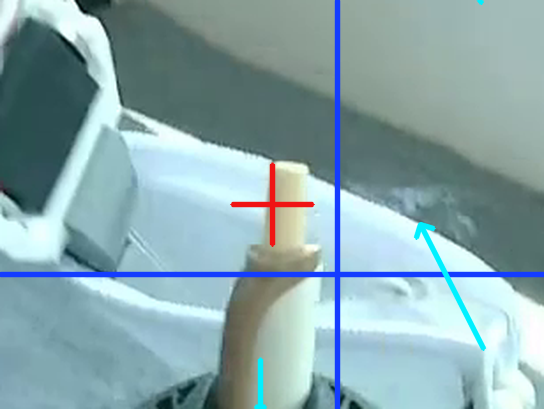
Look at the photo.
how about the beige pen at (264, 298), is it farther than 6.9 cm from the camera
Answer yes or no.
Yes
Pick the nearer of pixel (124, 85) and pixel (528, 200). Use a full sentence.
In this photo, of pixel (124, 85) and pixel (528, 200), the one closer to the camera is pixel (528, 200).
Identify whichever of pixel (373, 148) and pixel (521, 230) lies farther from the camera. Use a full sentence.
Comparing pixel (521, 230) and pixel (373, 148), the more distant object is pixel (373, 148).
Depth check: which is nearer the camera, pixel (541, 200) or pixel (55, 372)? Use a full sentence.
Looking at pixel (541, 200) and pixel (55, 372), the camera sits closer to pixel (55, 372).
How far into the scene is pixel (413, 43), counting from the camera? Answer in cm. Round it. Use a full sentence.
Pixel (413, 43) is at a depth of 56 cm.
